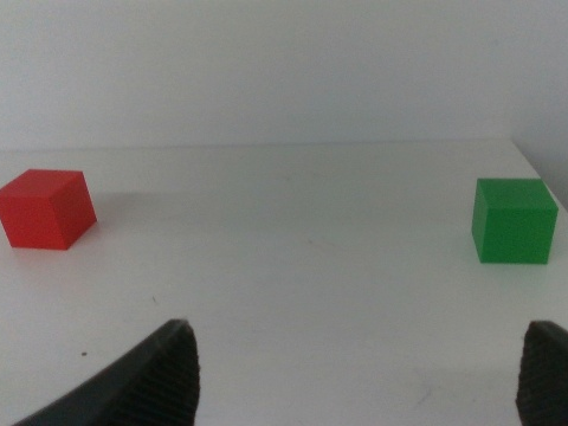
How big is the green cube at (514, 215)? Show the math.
True size ≈ 6.8 cm
Opposite edges: (513, 262), (515, 178)
Size in the image = √((515 − 513)² + (262 − 178)²) = 84 px
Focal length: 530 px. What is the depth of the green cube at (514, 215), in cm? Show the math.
Depth = focal length × true size ÷ size in the image = 530 × 6.8 ÷ 84 = 42.9 cm
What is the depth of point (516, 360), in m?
0.328
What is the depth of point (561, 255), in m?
0.427
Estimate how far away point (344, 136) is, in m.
0.636
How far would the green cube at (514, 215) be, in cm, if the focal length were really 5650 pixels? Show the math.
Depth = focal length × true size ÷ size in the image = 5650 × 6.8 ÷ 84 = 457.4 cm
